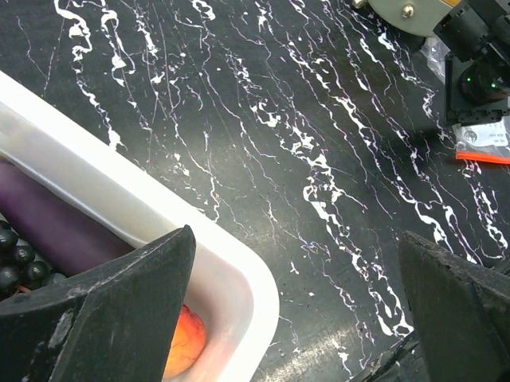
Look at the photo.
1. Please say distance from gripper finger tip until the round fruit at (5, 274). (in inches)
Roughly 9.9 inches.
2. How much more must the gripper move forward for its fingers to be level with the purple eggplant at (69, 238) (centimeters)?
Roughly 7.0 centimeters.
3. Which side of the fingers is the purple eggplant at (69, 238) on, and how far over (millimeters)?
Left: 189 millimeters.
